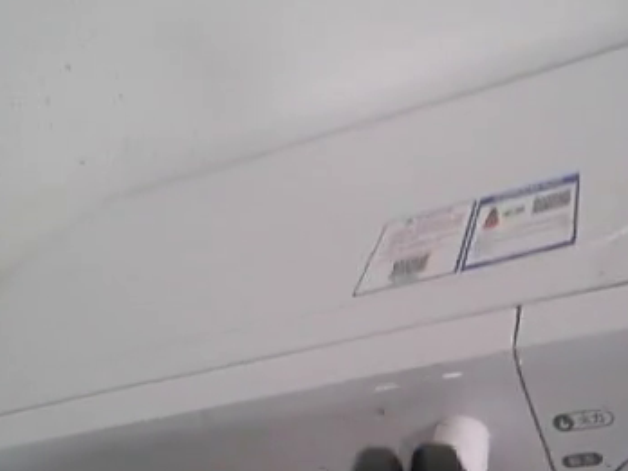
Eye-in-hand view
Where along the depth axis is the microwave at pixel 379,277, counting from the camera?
approx. 0.360 m

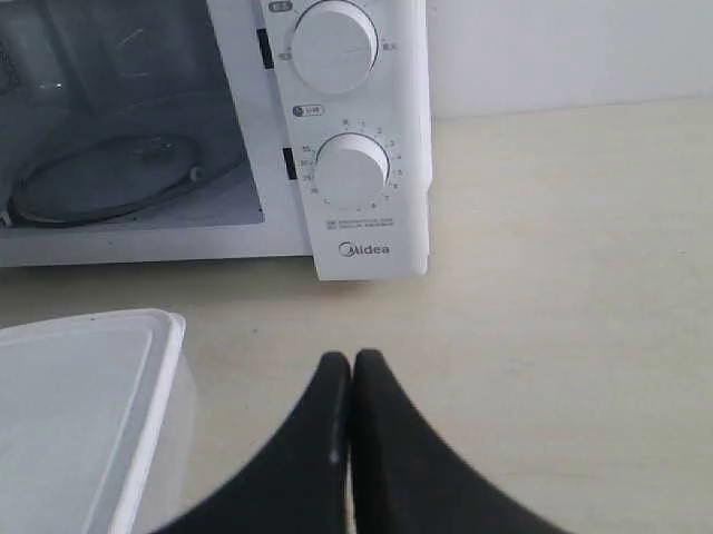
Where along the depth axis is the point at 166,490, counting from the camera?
approx. 0.307 m

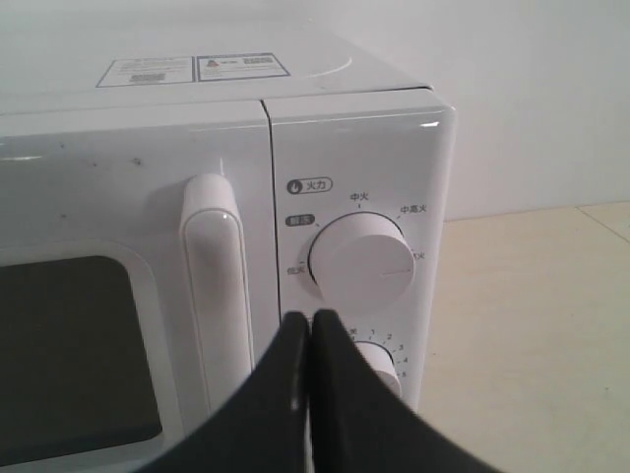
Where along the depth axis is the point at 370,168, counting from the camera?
approx. 0.203 m

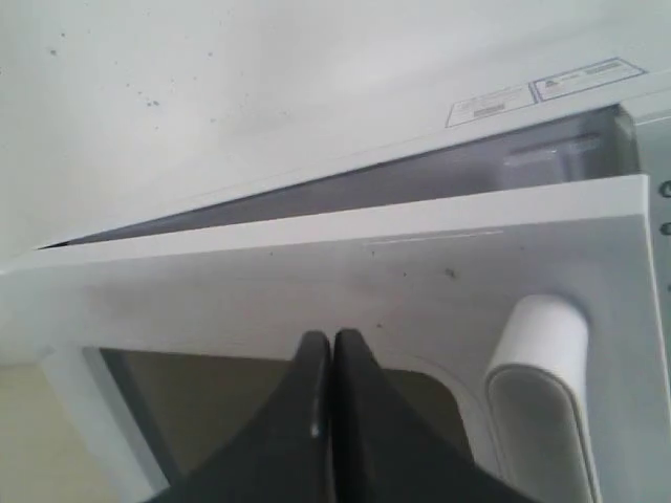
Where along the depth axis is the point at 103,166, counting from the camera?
approx. 0.627 m

